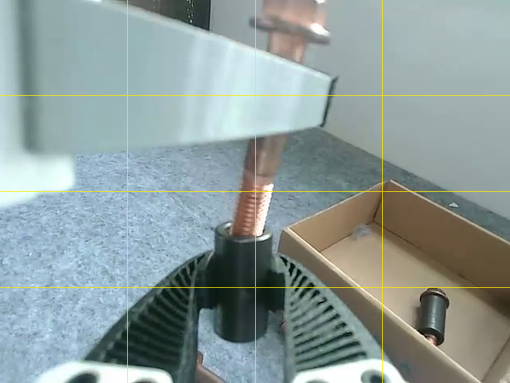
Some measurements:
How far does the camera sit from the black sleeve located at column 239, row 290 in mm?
109 millimeters
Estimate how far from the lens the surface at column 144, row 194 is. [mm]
375 millimeters
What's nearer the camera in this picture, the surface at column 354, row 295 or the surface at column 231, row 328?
the surface at column 231, row 328
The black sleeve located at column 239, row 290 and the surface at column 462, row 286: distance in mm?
278 millimeters
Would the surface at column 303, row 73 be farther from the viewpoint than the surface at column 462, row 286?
no
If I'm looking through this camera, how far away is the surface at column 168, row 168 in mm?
428 millimeters
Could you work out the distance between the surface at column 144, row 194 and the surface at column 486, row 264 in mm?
326 millimeters
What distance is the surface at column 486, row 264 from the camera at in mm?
305 millimeters
